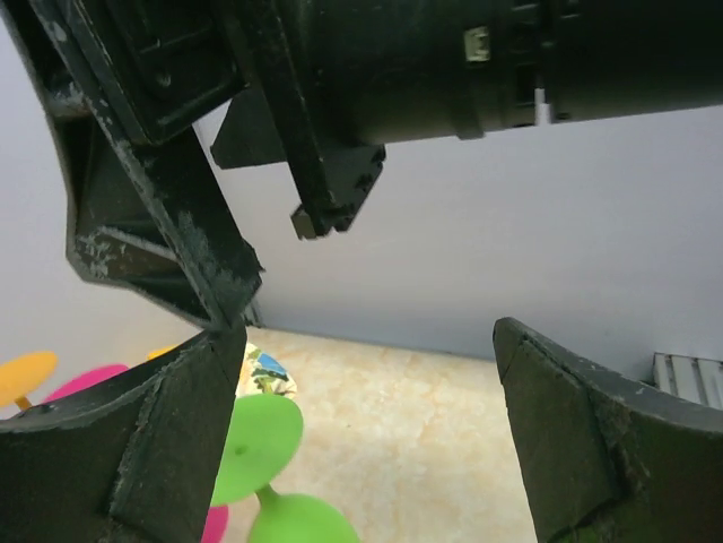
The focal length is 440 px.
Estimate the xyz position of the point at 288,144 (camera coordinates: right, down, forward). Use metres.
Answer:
(-0.021, -0.034, 0.117)

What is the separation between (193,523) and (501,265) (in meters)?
0.592

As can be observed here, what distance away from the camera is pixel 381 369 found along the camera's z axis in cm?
69.4

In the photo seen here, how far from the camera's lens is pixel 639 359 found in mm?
628

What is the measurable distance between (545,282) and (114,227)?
1.966ft

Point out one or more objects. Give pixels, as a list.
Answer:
- glass (258,441)

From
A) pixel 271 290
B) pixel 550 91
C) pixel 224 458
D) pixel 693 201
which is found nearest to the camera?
pixel 550 91

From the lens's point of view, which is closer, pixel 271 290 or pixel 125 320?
pixel 125 320

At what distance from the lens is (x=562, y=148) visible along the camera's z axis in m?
0.533

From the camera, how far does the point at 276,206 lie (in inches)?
30.32

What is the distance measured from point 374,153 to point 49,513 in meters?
0.124

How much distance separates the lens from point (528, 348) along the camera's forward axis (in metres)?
0.117

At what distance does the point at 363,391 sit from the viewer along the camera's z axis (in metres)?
0.657

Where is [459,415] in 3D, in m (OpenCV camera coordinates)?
(0.122, 0.191, 0.586)

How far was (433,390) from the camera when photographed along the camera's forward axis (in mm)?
635

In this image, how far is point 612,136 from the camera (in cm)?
50.3

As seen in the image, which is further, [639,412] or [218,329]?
[218,329]

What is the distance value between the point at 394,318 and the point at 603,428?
0.704 metres
